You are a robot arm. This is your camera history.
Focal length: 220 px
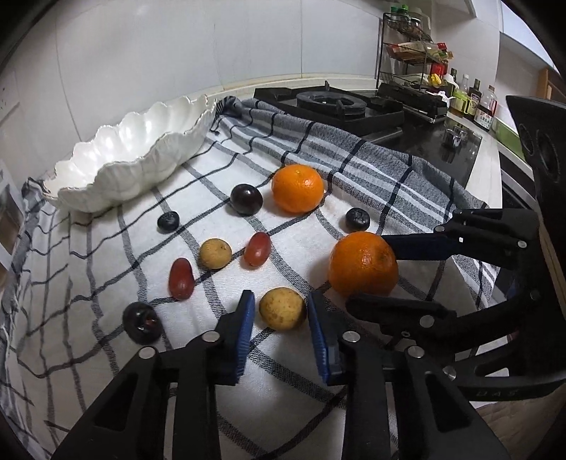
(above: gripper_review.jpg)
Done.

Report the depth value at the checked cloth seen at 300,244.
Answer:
16.9 cm.
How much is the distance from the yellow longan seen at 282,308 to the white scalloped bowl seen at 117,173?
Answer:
18.2 cm.
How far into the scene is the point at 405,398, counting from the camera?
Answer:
4.9 cm.
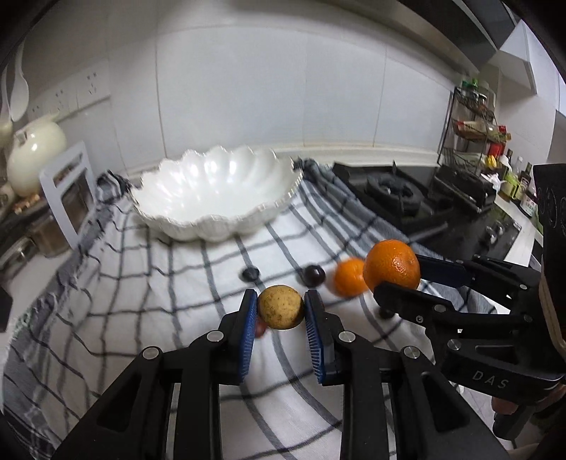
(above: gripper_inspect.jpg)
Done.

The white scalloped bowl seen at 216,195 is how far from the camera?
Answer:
39.6 cm.
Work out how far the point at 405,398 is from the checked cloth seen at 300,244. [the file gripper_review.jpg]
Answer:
13.2 cm.
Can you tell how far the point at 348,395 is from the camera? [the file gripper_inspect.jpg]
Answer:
5.4 cm.
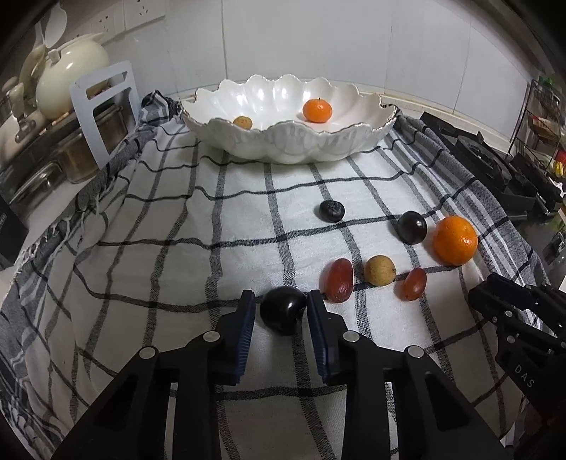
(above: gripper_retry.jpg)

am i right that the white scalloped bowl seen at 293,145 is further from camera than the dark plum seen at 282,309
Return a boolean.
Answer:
True
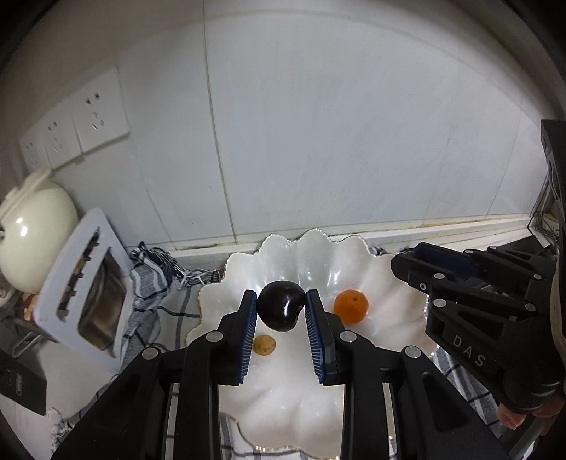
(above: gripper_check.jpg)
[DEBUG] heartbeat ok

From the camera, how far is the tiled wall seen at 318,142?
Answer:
23.9 cm.
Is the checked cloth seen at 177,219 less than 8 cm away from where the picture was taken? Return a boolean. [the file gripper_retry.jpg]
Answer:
False
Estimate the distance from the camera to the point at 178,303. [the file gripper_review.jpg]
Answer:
13.6 cm.
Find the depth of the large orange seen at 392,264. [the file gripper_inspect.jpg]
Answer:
13.1 cm.
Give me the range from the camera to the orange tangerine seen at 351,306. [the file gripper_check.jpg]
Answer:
25.2 cm.
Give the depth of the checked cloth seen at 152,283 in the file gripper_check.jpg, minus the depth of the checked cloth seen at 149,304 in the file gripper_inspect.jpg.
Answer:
6.1 cm.
